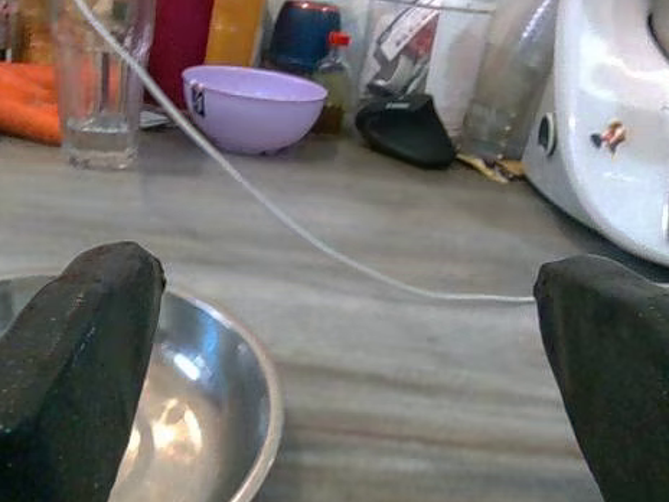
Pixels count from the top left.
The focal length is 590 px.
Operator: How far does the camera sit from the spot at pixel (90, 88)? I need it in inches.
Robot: 16.6
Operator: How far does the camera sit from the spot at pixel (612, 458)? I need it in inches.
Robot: 3.3
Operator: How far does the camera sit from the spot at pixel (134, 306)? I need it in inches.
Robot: 3.3
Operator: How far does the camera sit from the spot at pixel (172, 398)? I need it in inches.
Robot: 8.4
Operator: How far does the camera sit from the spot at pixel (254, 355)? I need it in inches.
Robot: 8.5
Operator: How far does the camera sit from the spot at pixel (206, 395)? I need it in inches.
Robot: 8.3
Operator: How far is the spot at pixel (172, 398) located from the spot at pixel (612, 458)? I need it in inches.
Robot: 6.5
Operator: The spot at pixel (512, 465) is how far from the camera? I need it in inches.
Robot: 9.2
